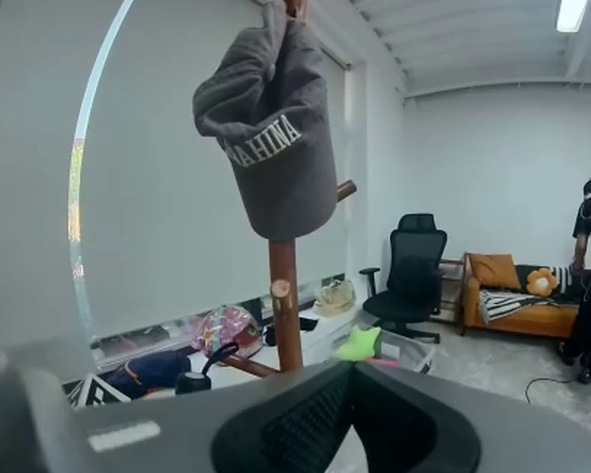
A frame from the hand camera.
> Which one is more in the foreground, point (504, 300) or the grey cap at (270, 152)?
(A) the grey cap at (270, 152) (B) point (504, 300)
(A)
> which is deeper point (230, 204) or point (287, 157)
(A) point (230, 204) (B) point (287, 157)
(A)
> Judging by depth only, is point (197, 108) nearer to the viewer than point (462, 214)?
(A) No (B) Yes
(B)
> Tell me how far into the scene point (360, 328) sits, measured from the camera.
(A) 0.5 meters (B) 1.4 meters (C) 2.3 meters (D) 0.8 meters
(B)
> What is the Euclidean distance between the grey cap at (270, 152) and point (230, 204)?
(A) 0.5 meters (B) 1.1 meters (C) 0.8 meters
(B)
